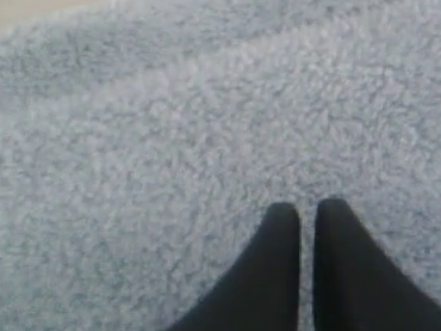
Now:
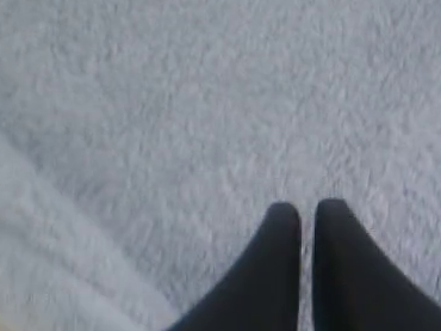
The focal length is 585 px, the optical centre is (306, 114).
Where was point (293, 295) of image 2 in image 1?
on the gripper
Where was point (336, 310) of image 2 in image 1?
on the gripper
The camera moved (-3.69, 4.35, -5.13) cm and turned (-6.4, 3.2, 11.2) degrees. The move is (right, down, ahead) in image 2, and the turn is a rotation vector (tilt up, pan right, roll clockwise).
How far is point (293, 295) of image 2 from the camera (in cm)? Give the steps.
In image 1: it moves with the camera, so can't triangulate
Estimated depth: about 8.3 cm
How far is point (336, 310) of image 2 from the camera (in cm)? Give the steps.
In image 1: it moves with the camera, so can't triangulate
Estimated depth: about 7.9 cm
